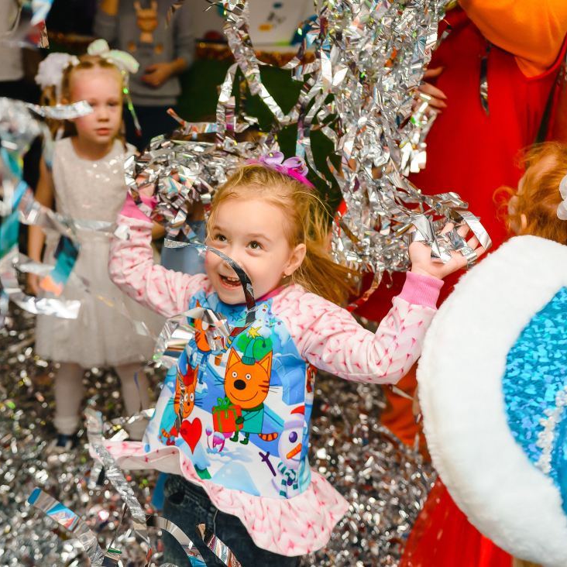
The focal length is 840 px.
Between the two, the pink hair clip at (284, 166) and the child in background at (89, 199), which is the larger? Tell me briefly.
Looks like the child in background.

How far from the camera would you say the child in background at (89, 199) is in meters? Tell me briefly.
I'd say 1.94 m.

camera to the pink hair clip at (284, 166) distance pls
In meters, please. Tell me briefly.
I'd estimate 1.41 m.

